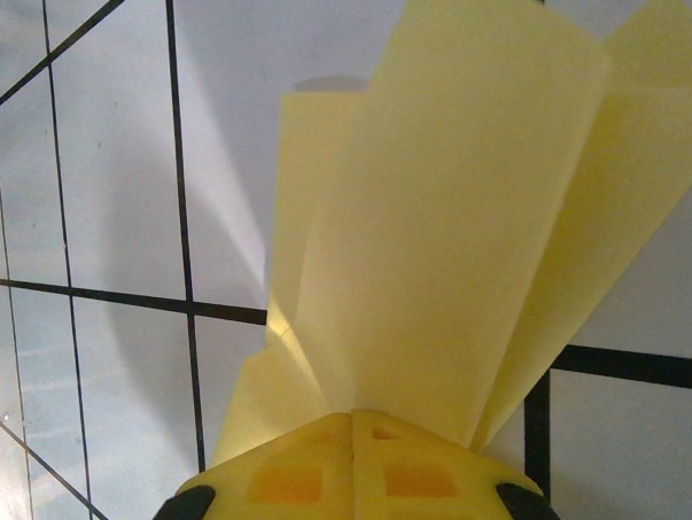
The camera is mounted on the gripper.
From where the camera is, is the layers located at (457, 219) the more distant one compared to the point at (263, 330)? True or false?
false
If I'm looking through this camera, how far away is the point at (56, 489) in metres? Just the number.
0.236
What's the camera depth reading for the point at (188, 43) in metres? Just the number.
0.125
